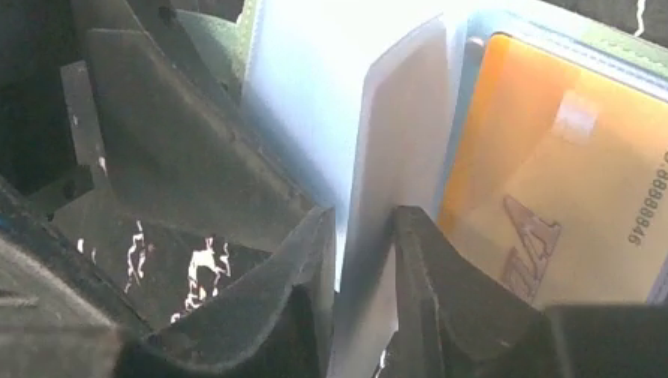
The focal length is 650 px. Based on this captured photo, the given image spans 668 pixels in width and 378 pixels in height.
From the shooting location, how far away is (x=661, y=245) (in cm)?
12.7

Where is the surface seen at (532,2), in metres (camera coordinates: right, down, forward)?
(0.046, -0.043, 0.144)

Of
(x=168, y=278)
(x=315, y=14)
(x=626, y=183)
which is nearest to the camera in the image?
(x=626, y=183)

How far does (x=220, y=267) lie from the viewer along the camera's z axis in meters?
0.255

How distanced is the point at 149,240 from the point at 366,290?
0.520ft

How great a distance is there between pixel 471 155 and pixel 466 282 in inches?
2.27

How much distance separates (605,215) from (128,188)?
14.1 cm

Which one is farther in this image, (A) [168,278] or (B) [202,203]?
(A) [168,278]

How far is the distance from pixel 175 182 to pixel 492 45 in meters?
0.103

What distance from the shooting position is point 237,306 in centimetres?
9.0

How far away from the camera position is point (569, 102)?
0.133 meters

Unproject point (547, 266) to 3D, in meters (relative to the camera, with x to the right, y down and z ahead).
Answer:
(0.047, 0.017, 0.143)

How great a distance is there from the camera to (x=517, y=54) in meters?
0.137

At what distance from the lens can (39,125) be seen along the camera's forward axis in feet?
0.626

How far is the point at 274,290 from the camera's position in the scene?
0.317 feet

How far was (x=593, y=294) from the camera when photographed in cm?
13.6

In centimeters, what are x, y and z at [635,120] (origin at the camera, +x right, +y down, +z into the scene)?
(6.1, -1.4, 12.6)

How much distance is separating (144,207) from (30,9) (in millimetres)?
66

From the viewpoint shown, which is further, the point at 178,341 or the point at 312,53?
the point at 312,53

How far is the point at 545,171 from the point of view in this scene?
14.0cm

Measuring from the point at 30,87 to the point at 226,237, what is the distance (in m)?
0.069

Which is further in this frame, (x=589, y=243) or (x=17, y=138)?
(x=17, y=138)

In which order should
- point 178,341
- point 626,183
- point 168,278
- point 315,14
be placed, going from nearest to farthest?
point 178,341
point 626,183
point 315,14
point 168,278
